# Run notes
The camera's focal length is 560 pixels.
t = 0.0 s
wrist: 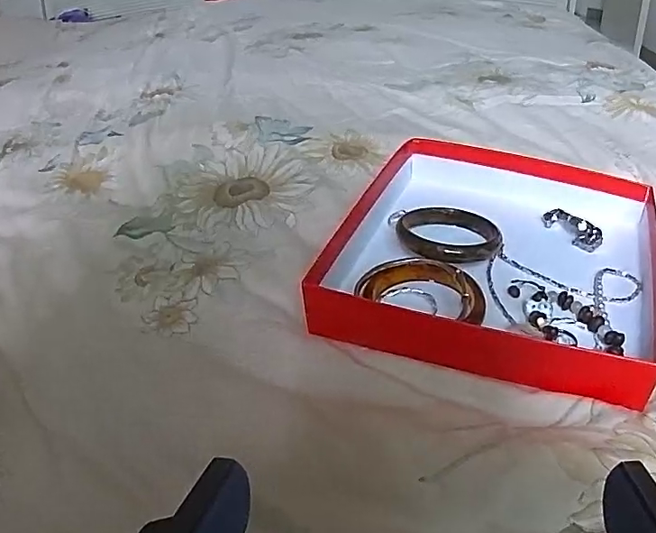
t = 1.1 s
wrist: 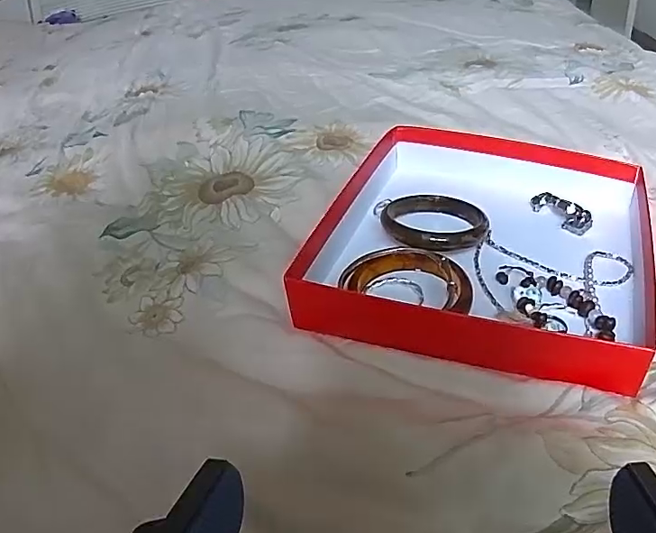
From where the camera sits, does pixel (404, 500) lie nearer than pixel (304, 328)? yes
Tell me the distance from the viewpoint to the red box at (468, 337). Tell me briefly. Depth: 28 cm.
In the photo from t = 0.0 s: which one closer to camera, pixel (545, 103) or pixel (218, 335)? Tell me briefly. The closer one is pixel (218, 335).
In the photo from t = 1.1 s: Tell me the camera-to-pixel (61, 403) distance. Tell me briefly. I'd say 30 cm.
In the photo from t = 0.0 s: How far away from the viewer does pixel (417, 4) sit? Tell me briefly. Roughly 120 cm from the viewpoint.
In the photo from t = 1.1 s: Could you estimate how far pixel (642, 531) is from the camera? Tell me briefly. Roughly 8 cm.
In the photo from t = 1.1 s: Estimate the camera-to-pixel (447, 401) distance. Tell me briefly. About 27 cm.
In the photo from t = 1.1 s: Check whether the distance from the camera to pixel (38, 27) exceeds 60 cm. yes
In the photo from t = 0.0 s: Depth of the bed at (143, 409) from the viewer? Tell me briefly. Looks like 29 cm.
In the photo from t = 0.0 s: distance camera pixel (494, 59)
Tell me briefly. I'd estimate 75 cm.
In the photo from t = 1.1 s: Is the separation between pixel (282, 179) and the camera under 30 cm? no
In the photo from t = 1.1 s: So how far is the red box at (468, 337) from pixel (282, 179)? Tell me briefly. Approximately 24 cm.
